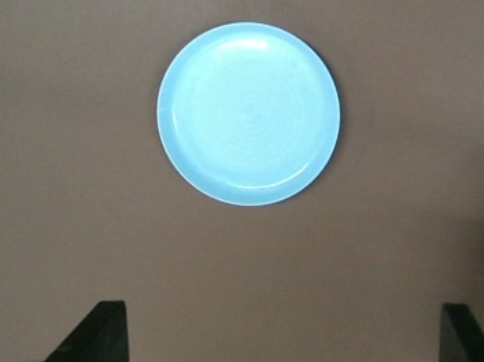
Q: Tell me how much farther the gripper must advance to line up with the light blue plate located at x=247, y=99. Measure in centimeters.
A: ~38.6 cm
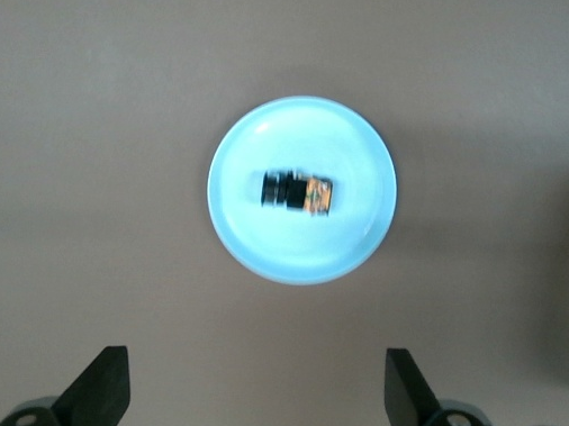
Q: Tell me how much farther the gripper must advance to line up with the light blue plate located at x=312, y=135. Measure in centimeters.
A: ~27.4 cm
